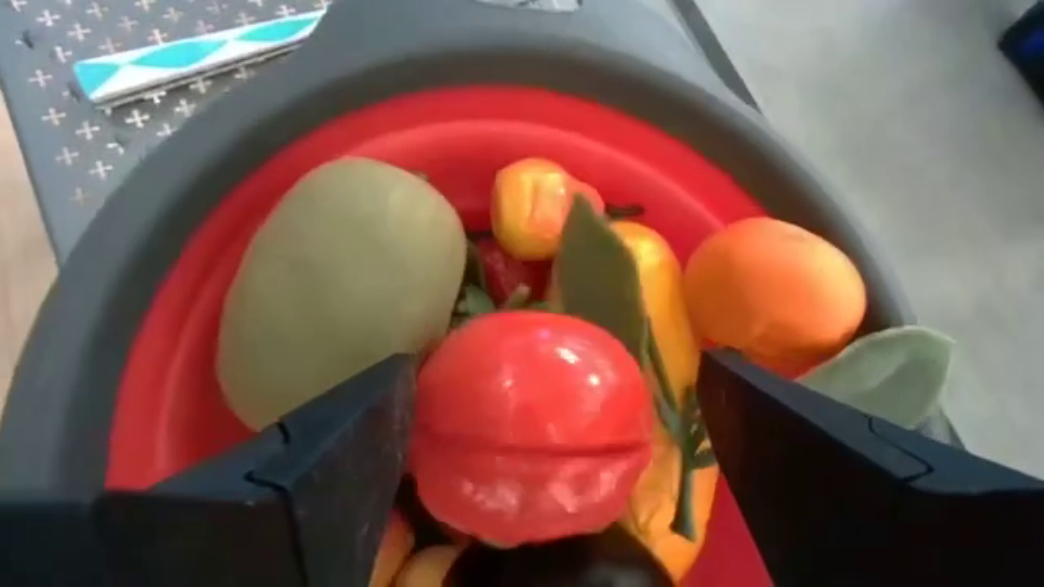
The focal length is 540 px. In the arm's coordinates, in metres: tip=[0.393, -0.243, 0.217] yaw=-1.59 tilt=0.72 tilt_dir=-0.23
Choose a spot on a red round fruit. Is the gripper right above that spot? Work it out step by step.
Red round fruit: at (530, 426)
Going straight down, the gripper lands at: (571, 381)
Error right in the image ≈ -0.010 m
Error up in the image ≈ -0.009 m
Image right, in the arm's axes = (cos(yaw), sin(yaw)) = (cos(-1.59), sin(-1.59)) = (-0.019, -1.000)
Image up, in the arm's axes = (-sin(yaw), cos(yaw)) = (1.000, -0.019)
Move = error right * image right + error up * image up = -0.010 * (-0.019, -1.000) + (-0.009) * (1.000, -0.019) = (-0.009, 0.010) m
New position = tip + move = (0.393, -0.243) + (-0.009, 0.010) = (0.384, -0.233) m
Length of the move = sqrt((-0.009)^2 + 0.010^2) = 0.013 m
Lined up (within 0.02 m)? 0.013 < 0.02, so yes
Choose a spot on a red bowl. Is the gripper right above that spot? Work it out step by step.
Red bowl: at (180, 406)
Going straight down, the gripper lands at: (571, 381)
Error right in the image ≈ -0.084 m
Error up in the image ≈ -0.005 m
Image right, in the arm's axes = (cos(yaw), sin(yaw)) = (cos(-1.59), sin(-1.59)) = (-0.019, -1.000)
Image up, in the arm's axes = (-sin(yaw), cos(yaw)) = (1.000, -0.019)
Move = error right * image right + error up * image up = -0.084 * (-0.019, -1.000) + (-0.005) * (1.000, -0.019) = (-0.003, 0.084) m
New position = tip + move = (0.393, -0.243) + (-0.003, 0.084) = (0.390, -0.159) m
Length of the move = sqrt((-0.003)^2 + 0.084^2) = 0.084 m
Lined up (within 0.02 m)? 0.084 >= 0.02, so no
